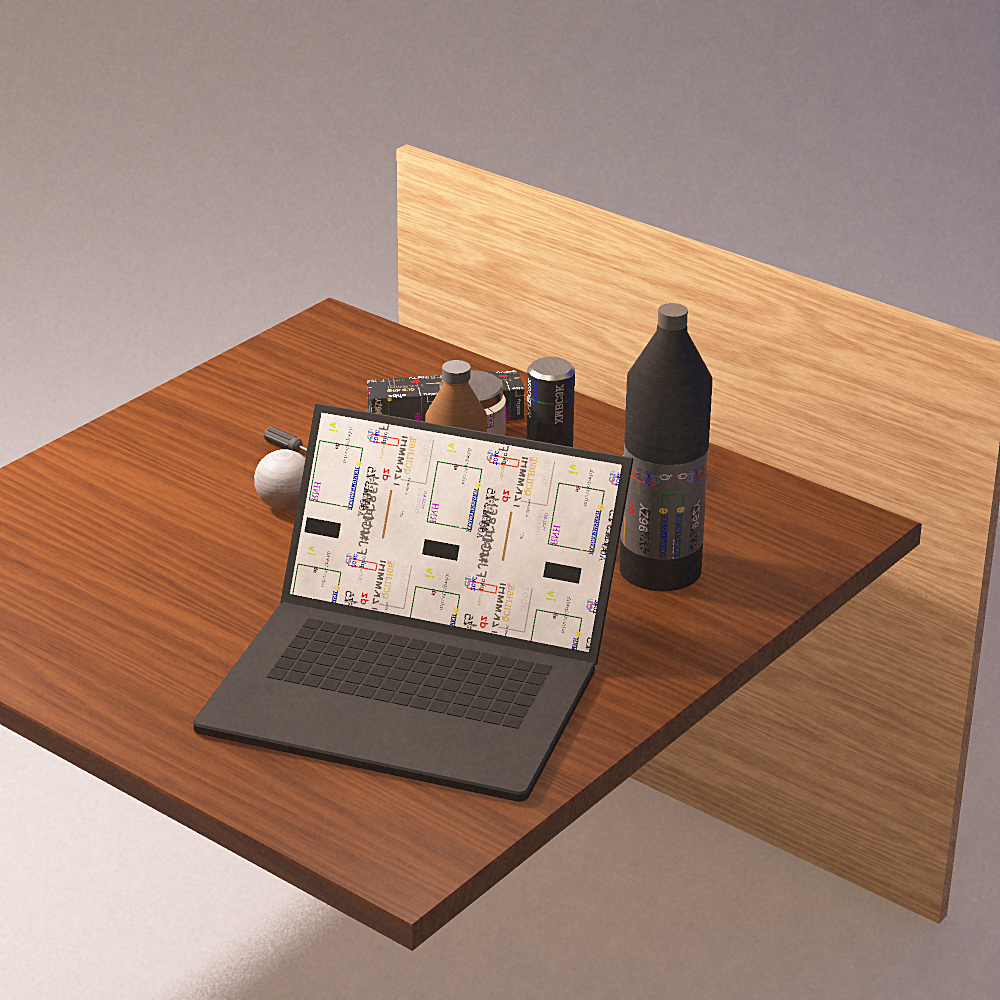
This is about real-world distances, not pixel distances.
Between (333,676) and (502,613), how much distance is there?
18.6 cm

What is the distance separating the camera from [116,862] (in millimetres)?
3370

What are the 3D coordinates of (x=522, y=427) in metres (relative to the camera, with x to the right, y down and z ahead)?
(0.026, -0.085, 3.014)

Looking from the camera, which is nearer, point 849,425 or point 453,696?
point 453,696

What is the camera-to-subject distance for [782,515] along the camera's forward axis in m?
2.849

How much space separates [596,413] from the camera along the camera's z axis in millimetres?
3044

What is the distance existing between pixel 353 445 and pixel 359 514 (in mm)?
72

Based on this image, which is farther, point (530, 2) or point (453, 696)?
point (530, 2)

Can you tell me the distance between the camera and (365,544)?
2.647 m

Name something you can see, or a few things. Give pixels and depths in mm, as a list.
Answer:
- laptop (432, 604): 2625 mm
- screwdriver (283, 439): 2955 mm

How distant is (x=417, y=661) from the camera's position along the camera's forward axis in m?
2.578

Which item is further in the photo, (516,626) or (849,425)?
(849,425)

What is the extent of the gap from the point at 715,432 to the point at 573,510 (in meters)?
0.628

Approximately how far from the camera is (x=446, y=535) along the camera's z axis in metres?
2.624

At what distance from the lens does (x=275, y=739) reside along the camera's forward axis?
2464 mm

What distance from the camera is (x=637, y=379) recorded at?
261.1cm

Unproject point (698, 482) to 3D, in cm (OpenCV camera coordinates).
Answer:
(20.6, -1.8, 266.3)

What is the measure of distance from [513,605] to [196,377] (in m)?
0.687
